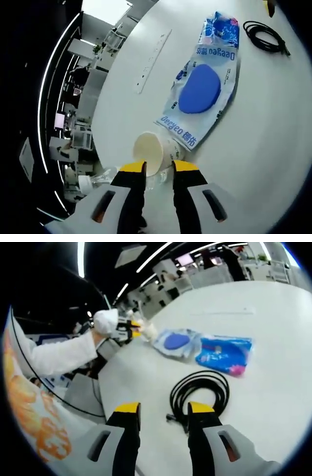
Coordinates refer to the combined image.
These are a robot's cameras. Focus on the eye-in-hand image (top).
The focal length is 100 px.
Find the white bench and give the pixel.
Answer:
(273, 146)

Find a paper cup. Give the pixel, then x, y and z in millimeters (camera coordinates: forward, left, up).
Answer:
(152, 155), at (139, 9, -57)

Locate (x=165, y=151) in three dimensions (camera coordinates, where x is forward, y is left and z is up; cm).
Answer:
(13.7, -0.9, -5.0)

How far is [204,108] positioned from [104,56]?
313.2 cm

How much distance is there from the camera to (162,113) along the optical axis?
24.9 cm

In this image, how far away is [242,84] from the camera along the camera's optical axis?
0.133m

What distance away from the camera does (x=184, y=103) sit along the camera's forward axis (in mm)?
199

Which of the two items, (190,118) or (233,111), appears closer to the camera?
(233,111)

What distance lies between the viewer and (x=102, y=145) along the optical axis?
499 mm

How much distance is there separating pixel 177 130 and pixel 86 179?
18.0 cm

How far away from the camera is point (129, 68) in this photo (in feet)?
1.446

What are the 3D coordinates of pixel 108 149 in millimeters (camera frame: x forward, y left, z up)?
(424, 234, -158)

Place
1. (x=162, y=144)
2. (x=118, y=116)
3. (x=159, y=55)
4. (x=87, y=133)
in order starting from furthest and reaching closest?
(x=87, y=133), (x=118, y=116), (x=159, y=55), (x=162, y=144)

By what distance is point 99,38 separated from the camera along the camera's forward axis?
3.434 metres

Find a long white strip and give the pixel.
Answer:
(154, 61)

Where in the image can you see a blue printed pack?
(220,29)

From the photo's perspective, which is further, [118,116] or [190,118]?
[118,116]

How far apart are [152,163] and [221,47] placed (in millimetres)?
240

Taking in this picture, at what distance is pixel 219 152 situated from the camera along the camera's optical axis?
0.476 feet

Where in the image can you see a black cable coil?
(265,37)

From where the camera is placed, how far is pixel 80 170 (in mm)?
2636

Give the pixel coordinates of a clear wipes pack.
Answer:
[200,104]

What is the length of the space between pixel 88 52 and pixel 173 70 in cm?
580.3
